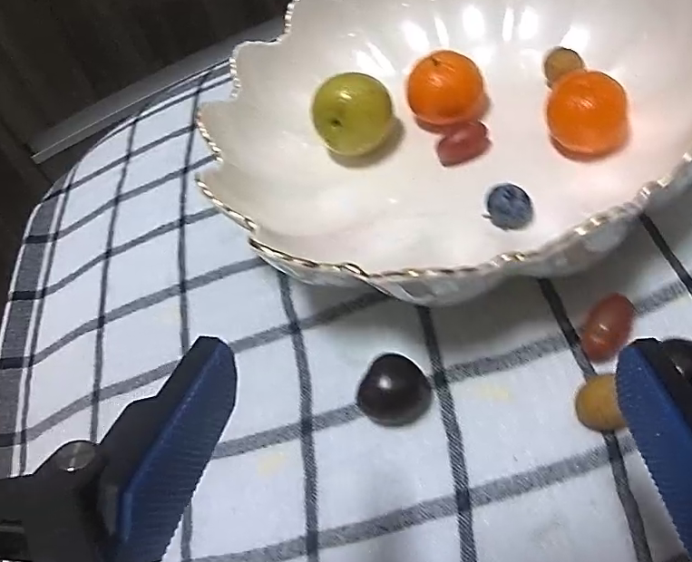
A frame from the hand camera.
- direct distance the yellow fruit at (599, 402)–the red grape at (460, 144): 159 mm.
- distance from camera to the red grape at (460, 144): 287 mm.
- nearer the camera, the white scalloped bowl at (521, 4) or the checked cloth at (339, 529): The checked cloth.
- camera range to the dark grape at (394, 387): 219 mm.
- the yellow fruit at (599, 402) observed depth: 186 mm.
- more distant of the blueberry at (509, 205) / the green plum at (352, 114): The green plum.
